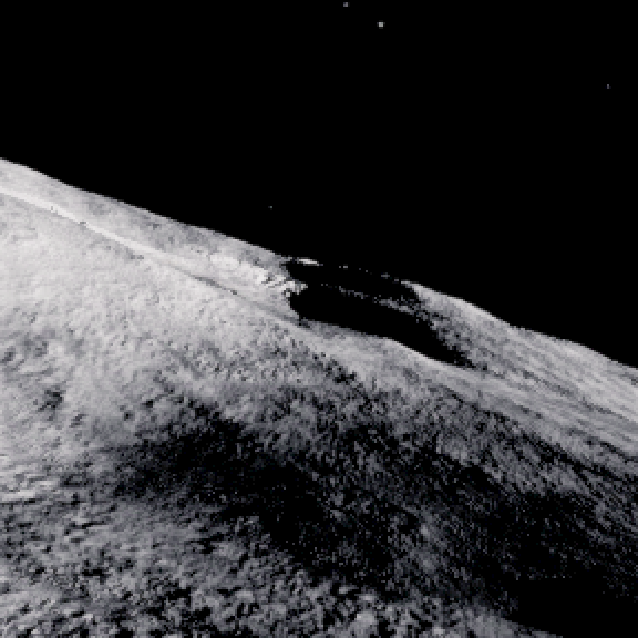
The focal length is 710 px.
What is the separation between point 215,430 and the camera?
65944 mm

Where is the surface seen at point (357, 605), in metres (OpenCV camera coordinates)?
(2.01, 13.28, 32.85)

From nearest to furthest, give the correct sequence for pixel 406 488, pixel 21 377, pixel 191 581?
pixel 191 581
pixel 406 488
pixel 21 377

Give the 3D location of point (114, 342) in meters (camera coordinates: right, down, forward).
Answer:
(-20.82, 2.61, 78.52)

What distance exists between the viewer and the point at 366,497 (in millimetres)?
54077

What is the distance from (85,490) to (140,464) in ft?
28.9

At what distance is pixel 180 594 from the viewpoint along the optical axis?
2989 centimetres

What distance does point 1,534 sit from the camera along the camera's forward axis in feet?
109

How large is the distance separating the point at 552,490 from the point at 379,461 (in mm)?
16200

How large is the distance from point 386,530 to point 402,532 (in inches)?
41.1

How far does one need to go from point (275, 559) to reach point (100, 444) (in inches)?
973

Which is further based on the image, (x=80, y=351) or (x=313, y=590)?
(x=80, y=351)

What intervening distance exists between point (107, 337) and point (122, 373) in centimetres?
795

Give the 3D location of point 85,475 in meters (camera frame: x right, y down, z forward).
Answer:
(-15.42, 10.76, 51.26)

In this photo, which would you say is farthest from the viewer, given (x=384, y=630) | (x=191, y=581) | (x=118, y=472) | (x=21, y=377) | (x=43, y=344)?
(x=43, y=344)

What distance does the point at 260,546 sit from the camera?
1607 inches

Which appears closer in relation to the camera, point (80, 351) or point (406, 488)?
point (406, 488)

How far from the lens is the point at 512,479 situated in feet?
214

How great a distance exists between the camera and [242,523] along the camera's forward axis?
44.6 m

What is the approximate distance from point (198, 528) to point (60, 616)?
19.1 meters

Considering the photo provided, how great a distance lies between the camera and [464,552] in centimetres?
4427

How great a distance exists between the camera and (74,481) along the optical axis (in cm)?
4902

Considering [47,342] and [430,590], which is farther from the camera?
[47,342]
